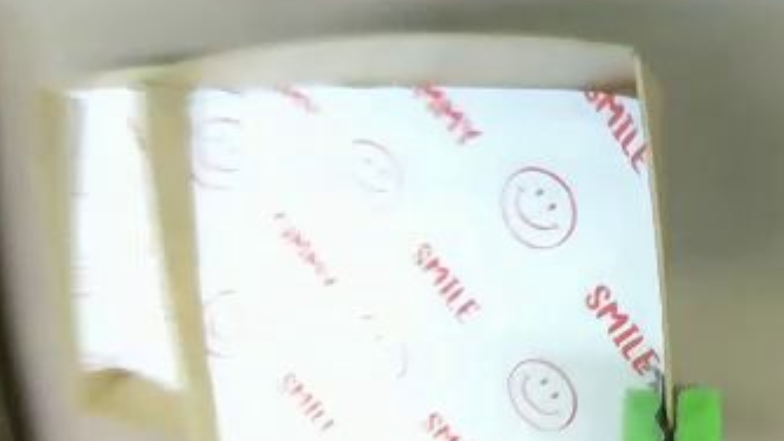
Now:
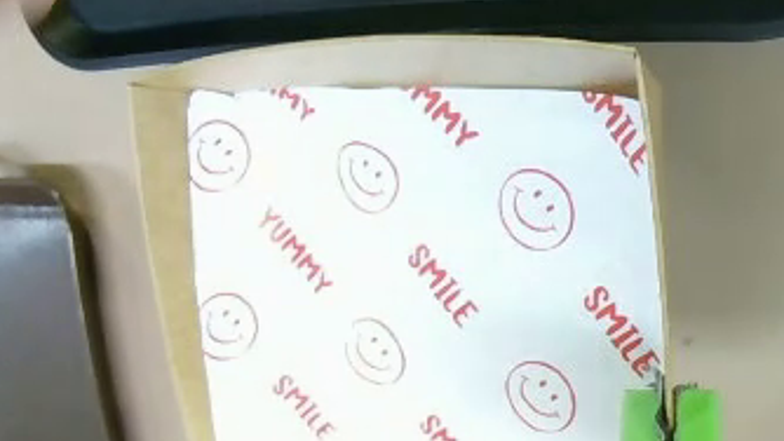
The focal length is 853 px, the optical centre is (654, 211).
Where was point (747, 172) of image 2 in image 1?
out of view
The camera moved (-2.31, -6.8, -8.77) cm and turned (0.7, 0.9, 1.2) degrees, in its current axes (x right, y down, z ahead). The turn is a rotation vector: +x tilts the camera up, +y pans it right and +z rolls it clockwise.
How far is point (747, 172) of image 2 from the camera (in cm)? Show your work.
In image 1: out of view, so can't triangulate
Estimated depth ≈ 34.7 cm
